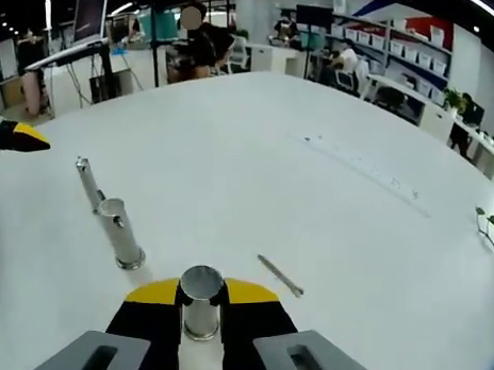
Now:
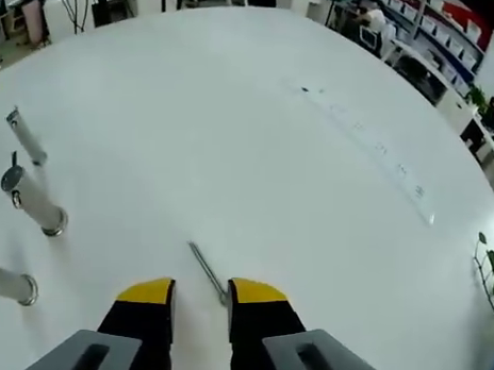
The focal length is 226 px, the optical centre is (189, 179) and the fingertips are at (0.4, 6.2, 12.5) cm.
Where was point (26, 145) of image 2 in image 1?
[89, 192]
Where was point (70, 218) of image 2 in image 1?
[146, 256]
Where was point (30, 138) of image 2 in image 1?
[93, 187]
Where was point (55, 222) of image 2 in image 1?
[137, 257]
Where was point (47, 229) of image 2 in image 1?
[125, 262]
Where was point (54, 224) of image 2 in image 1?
[135, 258]
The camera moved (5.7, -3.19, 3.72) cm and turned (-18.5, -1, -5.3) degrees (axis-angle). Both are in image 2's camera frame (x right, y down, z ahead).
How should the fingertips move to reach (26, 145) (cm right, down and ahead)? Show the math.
Same point in image 1: (89, 192)
Lens distortion: too large to triangulate
Depth by eye ≈ 16.7 cm
Right of the camera ≈ -15.2 cm
Down from the camera ≈ -3.2 cm
Offset = (right, down, depth) - fingertips = (-15.2, -3.2, 16.7) - (0.4, 6.2, 12.5) = (-15.6, -9.4, 4.2) cm
Between the fingers? no
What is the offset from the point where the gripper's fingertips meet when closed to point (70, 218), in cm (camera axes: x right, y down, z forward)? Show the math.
Same point in image 1: (146, 256)
Lens distortion: too large to triangulate
Depth by eye ≈ 16.1 cm
Right of the camera ≈ -9.5 cm
Down from the camera ≈ 3.1 cm
Offset = (right, down, depth) - fingertips = (-9.5, 3.1, 16.1) - (0.4, 6.2, 12.5) = (-9.9, -3.1, 3.6) cm
Between the fingers? no
